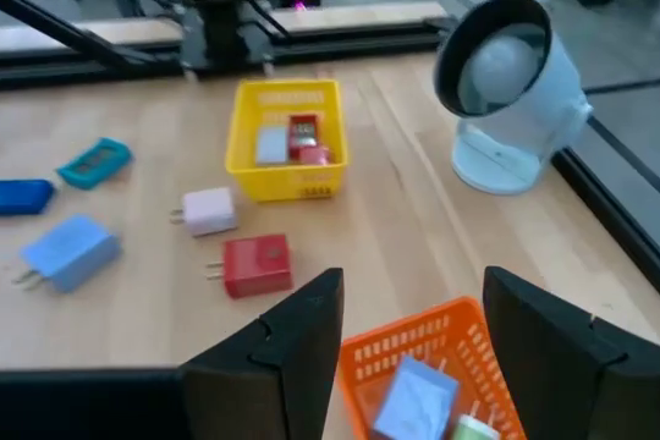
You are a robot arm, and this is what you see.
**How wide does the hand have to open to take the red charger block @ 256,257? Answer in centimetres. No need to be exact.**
5cm

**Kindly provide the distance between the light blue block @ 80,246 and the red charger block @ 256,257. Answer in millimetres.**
149mm

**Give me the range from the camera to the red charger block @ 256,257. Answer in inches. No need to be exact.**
13in

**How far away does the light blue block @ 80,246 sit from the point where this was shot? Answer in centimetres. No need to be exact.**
33cm

